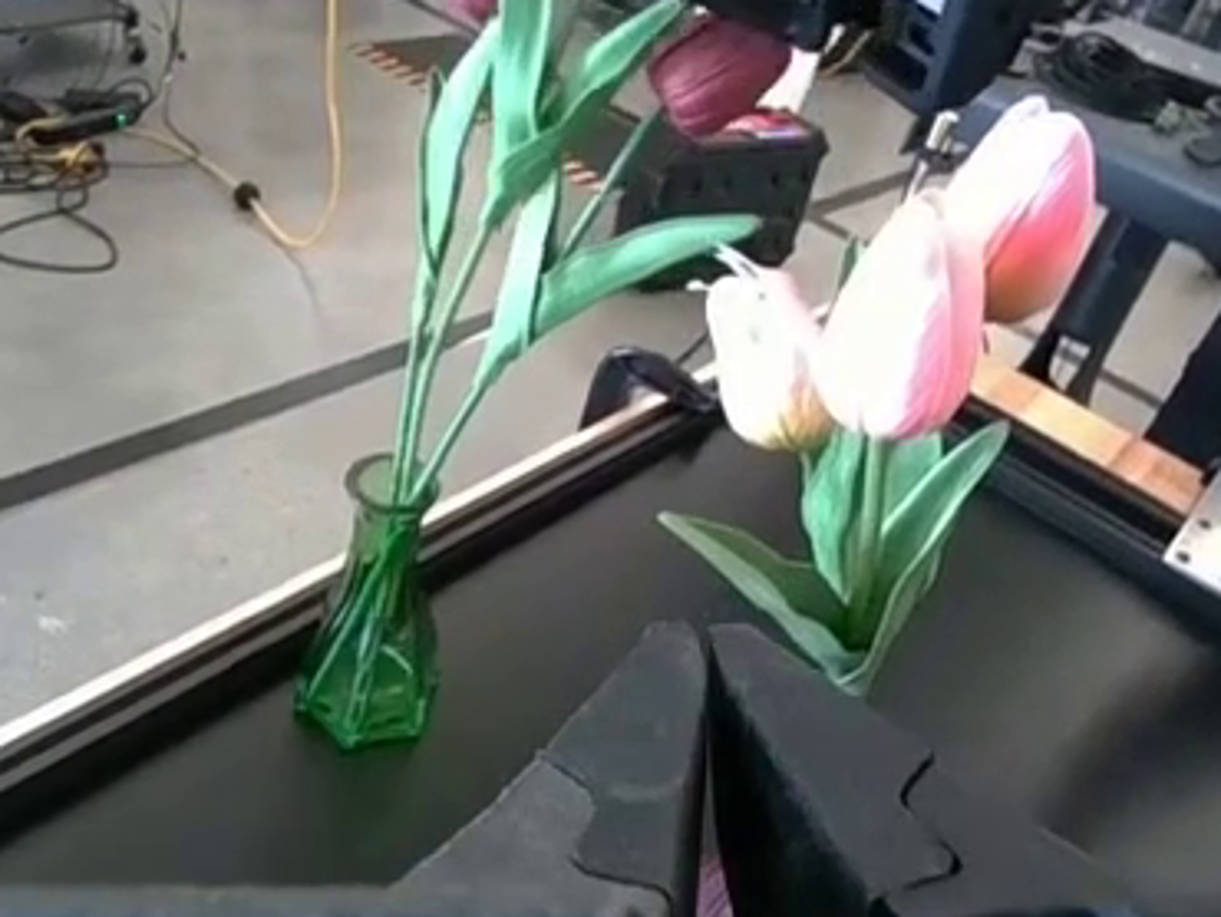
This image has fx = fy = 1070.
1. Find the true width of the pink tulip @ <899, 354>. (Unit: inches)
1.1 in.
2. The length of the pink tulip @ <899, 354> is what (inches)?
1.6 in.
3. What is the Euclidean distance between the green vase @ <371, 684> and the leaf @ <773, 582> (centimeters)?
27.0 cm.
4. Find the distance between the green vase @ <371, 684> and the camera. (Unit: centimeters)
46.1 cm.
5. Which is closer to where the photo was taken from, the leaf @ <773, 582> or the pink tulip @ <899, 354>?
The pink tulip.
